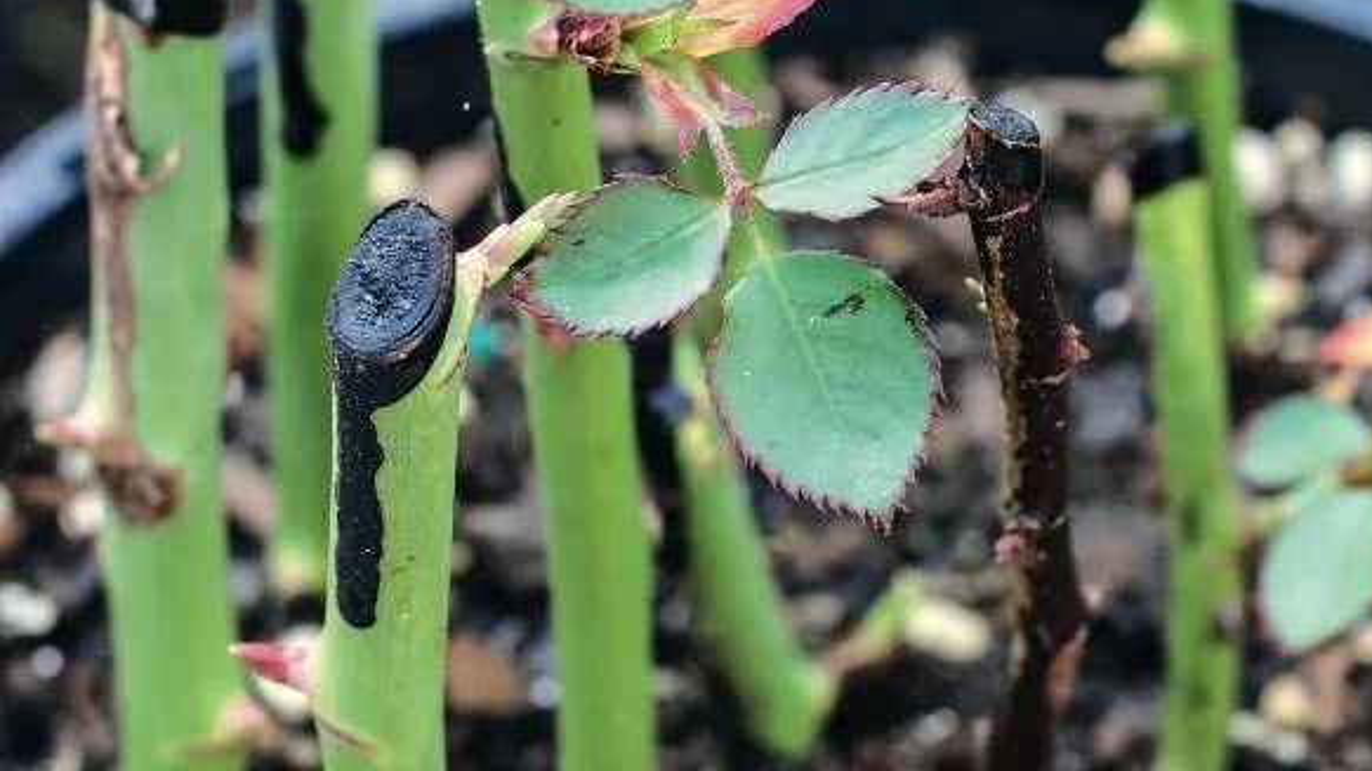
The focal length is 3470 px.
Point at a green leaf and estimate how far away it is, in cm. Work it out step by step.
Pixel: (826, 380)
Edge pixels: (779, 255), (885, 526)
Size in pixels = √((885 − 779)² + (526 − 255)²) = 291 px
Real size ≈ 2.3 cm
Distance = focal length × real size ÷ size in pixels = 3470 × 2.3 ÷ 291 = 27.4 cm
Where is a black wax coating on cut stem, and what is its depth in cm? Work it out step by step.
Pixel: (380, 371)
Edge pixels: (343, 616), (409, 201)
Size in pixels = √((409 − 343)² + (616 − 201)²) = 420 px
Real size ≈ 3.3 cm
Distance = focal length × real size ÷ size in pixels = 3470 × 3.3 ÷ 420 = 27.3 cm
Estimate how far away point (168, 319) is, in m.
0.367
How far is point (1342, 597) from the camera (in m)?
0.395
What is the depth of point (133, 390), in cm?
37.7
